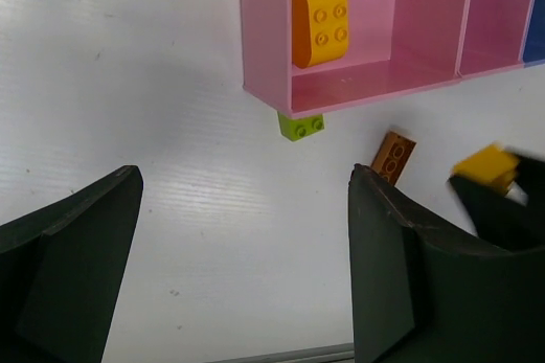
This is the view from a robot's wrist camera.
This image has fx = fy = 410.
First claim: the orange-yellow lego near [320, 15] is closer to the camera than the brown lego near [394, 153]. Second claim: the brown lego near [394, 153] is closer to the camera than the orange-yellow lego near [320, 15]. Which should be rejected, the second claim or the first claim? -> The second claim
If I tell the robot to shift its gripper leftward in the camera frame, will that help it reach the orange-yellow lego near [320, 15]? -> No
